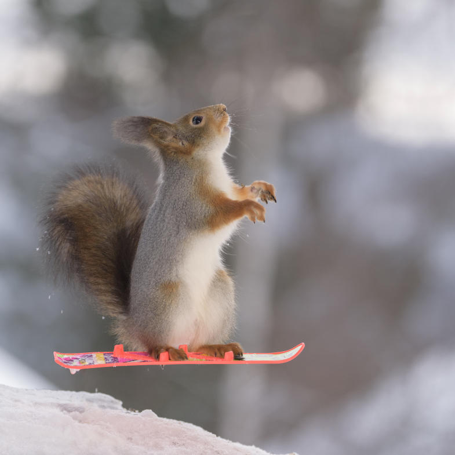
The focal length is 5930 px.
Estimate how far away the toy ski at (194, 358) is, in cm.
442.3
